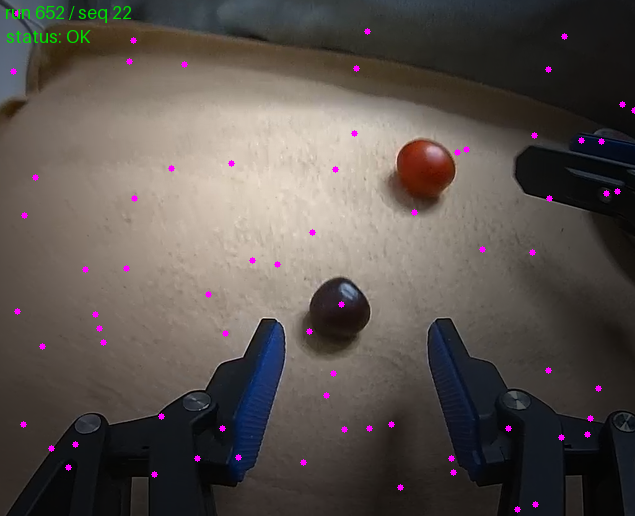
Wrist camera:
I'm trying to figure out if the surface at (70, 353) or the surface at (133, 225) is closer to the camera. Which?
the surface at (70, 353)
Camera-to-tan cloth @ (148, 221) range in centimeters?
approximately 16.6 cm
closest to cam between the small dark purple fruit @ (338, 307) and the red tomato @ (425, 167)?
the small dark purple fruit
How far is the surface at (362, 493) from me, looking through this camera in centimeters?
approximately 11.2 cm
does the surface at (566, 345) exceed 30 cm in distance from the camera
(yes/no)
no
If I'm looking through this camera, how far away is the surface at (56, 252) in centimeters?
approximately 14.7 cm
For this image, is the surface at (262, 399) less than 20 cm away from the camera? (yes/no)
yes
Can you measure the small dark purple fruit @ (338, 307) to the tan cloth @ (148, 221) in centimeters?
approximately 9.7 cm
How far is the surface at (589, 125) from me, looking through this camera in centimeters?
approximately 27.8 cm
